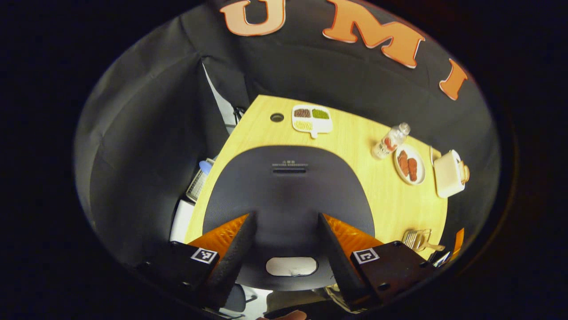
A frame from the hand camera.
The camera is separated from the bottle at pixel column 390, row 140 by 35 cm.
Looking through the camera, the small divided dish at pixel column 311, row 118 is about 54 cm away.
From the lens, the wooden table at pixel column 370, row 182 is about 41 cm away.
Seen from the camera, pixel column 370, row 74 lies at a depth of 36 cm.
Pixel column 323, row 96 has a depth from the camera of 57 cm.
